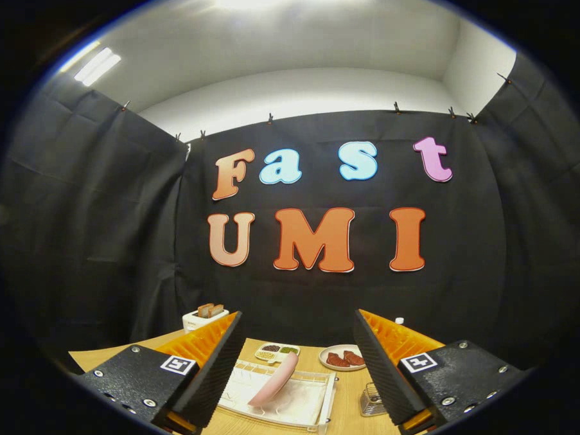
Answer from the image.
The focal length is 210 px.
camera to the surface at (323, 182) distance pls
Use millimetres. About 901 millimetres.
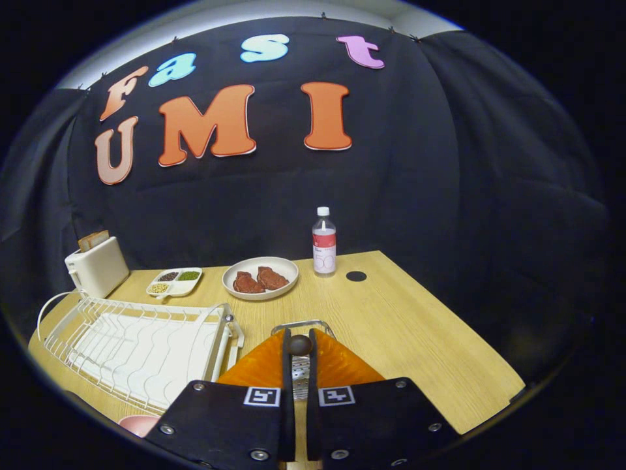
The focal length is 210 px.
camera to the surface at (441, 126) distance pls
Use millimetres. About 594 millimetres.
